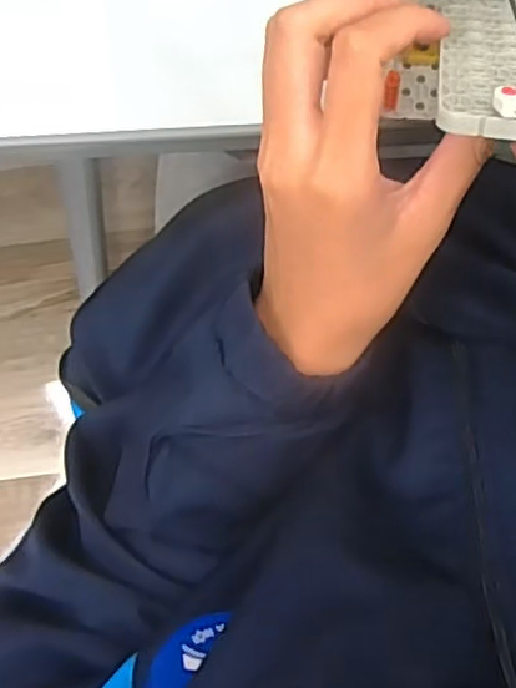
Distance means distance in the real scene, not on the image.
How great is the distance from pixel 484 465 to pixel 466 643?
0.087 meters

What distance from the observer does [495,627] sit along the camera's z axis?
25.4 centimetres

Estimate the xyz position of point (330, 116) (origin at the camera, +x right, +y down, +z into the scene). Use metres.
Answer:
(0.024, -0.073, 0.232)

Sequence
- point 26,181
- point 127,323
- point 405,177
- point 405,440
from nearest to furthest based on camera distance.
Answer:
point 405,177, point 405,440, point 127,323, point 26,181

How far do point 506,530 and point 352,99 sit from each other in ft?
0.579

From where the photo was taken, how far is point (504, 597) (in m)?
0.266

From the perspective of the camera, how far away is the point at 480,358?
1.145ft

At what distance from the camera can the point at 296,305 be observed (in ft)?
0.940

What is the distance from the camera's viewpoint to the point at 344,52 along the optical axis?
224 millimetres

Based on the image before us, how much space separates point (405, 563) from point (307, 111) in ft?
0.535

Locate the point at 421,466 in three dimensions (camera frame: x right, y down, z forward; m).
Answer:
(0.070, 0.052, 0.318)

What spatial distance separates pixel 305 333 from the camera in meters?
0.289

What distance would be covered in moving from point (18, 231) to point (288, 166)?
2.750ft

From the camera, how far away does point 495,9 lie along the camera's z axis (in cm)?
27.0

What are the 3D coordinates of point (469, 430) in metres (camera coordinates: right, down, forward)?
(0.093, 0.037, 0.324)

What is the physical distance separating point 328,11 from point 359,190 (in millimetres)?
59

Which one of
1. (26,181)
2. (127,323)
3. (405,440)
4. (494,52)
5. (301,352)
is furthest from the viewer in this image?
(26,181)

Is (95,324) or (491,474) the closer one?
(491,474)

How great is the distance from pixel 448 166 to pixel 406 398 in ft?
0.394

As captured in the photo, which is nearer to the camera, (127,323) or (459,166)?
(459,166)

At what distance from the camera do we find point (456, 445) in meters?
0.321

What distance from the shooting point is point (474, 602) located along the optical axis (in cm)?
26.3

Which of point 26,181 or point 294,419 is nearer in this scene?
point 294,419
